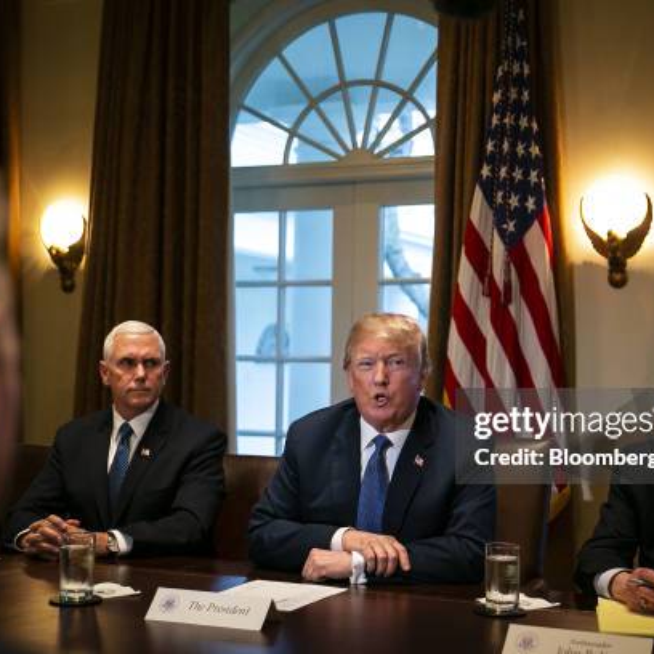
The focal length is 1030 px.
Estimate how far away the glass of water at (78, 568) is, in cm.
202.1
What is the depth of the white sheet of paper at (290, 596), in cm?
215.6
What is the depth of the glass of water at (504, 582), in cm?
198.5
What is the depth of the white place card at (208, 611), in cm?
188.0
